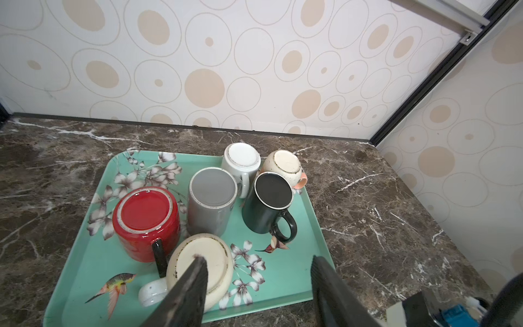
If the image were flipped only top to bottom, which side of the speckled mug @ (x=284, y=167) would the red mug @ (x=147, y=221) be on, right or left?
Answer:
left
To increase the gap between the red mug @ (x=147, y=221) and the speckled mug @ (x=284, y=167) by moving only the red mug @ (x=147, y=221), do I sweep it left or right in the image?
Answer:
left
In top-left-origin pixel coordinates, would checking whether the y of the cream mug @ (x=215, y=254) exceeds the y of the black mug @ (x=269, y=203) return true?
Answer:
yes
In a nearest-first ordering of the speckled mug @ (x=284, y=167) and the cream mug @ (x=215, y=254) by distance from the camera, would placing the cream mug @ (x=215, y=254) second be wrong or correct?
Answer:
wrong
